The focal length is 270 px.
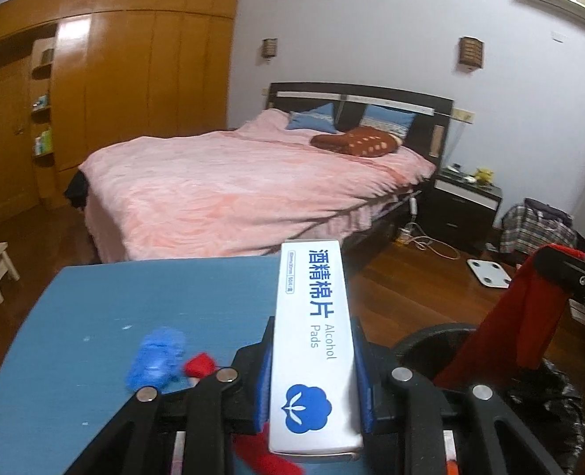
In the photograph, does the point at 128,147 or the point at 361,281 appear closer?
the point at 361,281

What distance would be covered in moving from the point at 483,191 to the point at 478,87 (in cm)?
86.1

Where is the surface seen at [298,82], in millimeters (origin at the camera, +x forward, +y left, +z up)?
(2445, -37, 1586)

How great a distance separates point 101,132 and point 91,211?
1.655 metres

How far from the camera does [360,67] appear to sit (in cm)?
201.0

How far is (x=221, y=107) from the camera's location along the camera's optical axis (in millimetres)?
3240

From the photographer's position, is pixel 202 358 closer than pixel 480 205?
Yes

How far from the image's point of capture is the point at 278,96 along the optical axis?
2637 millimetres

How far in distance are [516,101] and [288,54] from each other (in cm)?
224.0

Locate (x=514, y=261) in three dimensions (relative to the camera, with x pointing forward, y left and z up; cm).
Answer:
(142.4, -154.8, -14.6)

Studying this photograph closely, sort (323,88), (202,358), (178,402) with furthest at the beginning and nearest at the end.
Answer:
(323,88)
(202,358)
(178,402)

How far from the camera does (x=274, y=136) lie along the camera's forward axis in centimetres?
202.3

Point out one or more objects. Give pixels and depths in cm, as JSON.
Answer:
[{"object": "box", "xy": [311, 342], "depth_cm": 9.5}]

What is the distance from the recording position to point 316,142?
167.4cm

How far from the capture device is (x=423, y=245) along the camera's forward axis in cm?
164.3

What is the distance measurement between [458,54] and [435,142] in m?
0.792

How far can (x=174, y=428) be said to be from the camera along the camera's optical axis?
0.198ft

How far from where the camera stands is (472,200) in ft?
4.776
